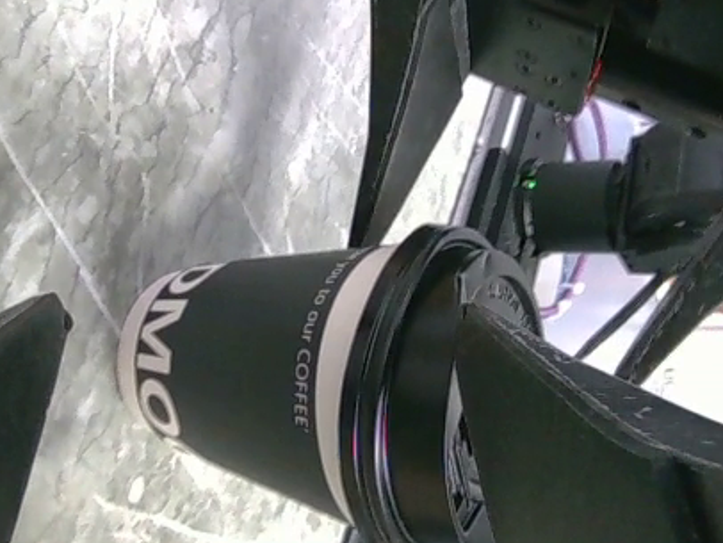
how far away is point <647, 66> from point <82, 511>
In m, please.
Approximately 0.225 meters.
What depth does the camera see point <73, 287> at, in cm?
Approximately 21.3 centimeters.
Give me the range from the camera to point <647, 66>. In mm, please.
Approximately 218 millimeters.
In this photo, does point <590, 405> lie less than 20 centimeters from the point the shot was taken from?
Yes.
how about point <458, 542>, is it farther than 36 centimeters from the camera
No.
